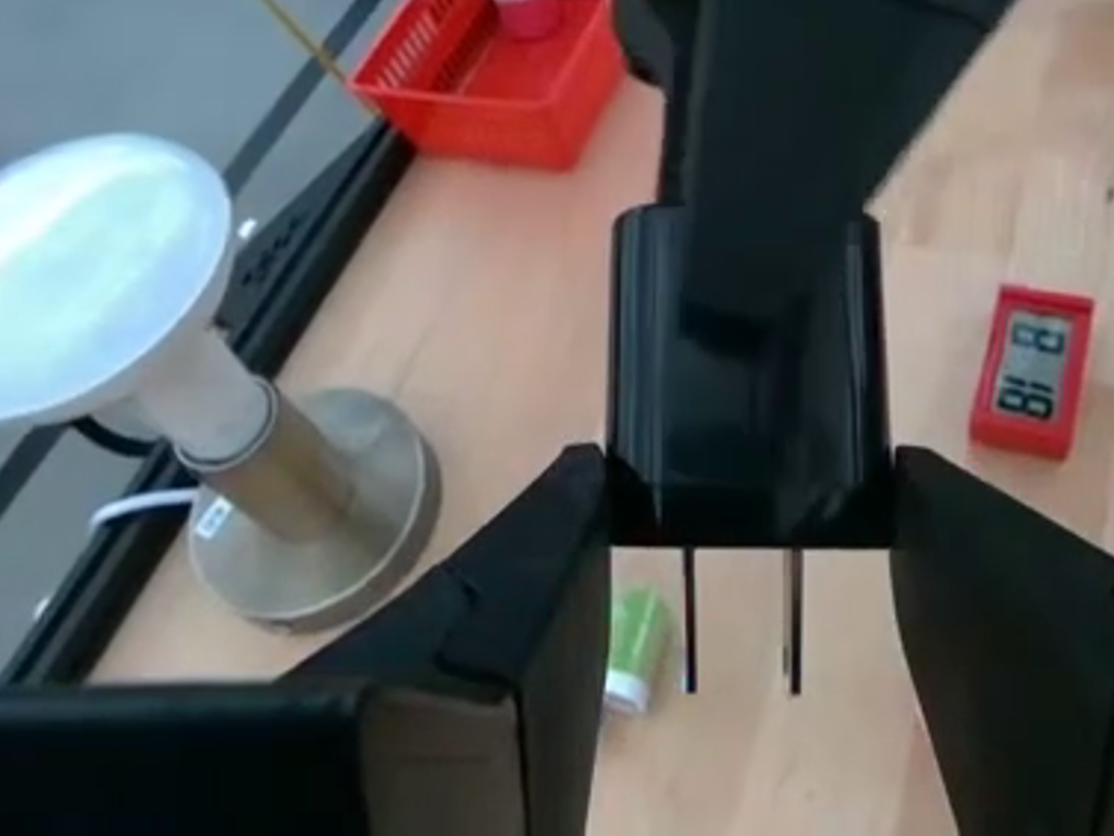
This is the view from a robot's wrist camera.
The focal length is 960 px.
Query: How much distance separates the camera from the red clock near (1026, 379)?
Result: 0.34 metres
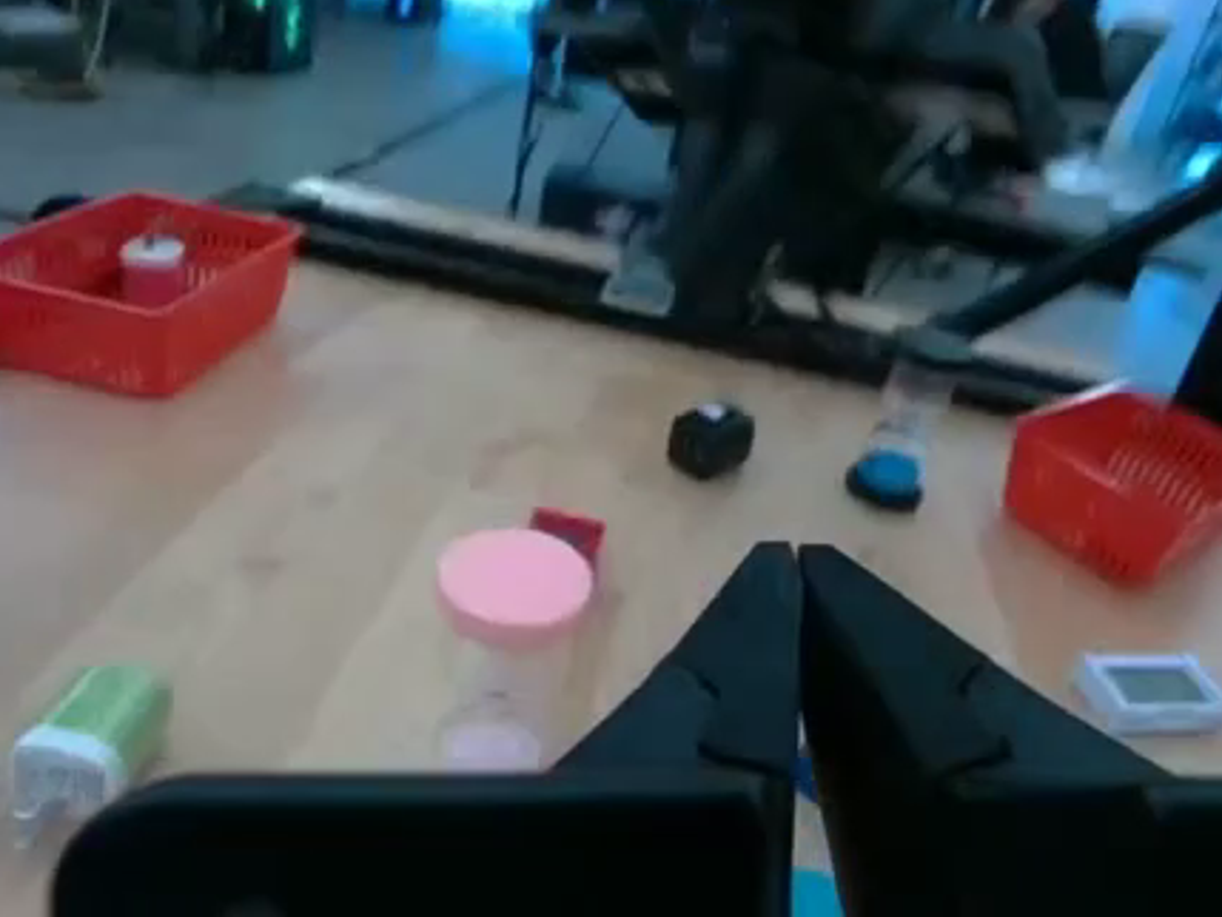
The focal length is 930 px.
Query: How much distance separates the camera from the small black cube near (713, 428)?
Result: 0.51 metres
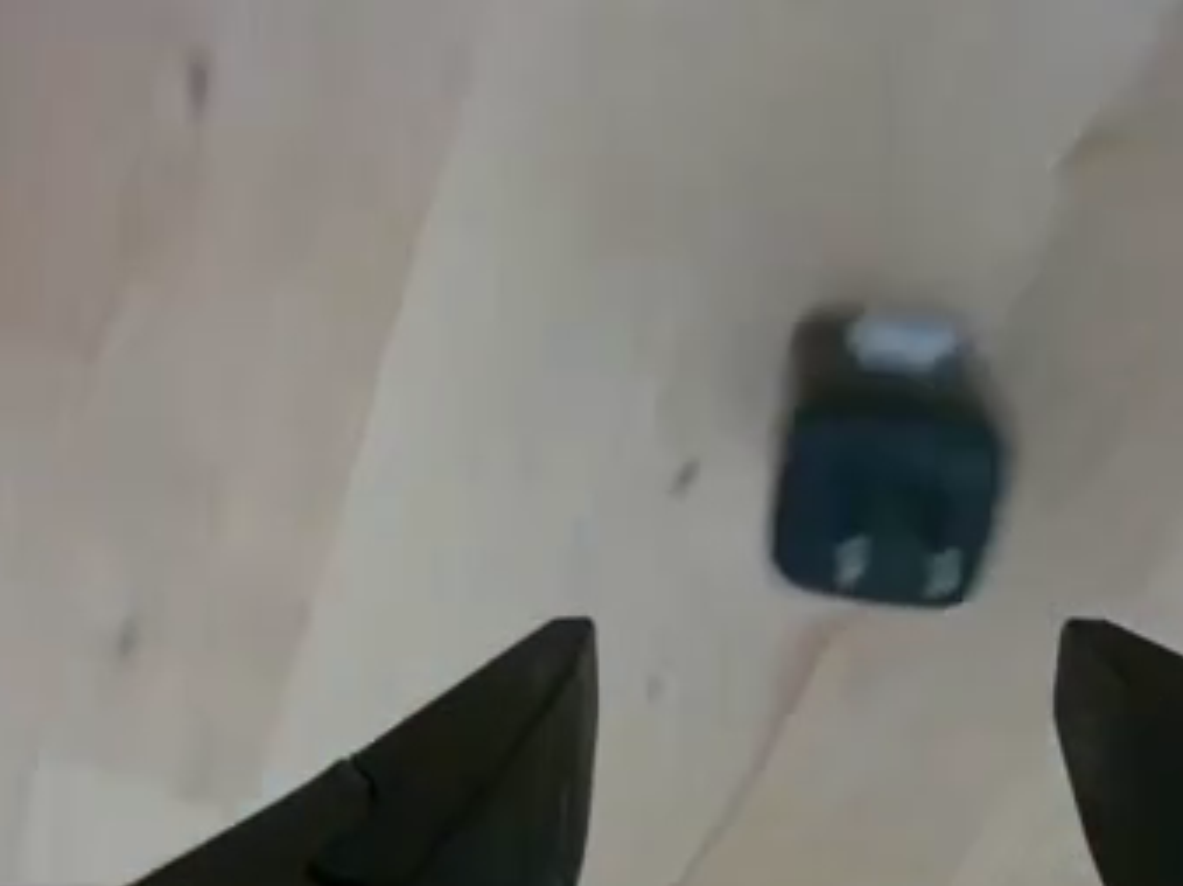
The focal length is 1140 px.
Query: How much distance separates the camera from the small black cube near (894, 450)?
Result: 0.16 metres
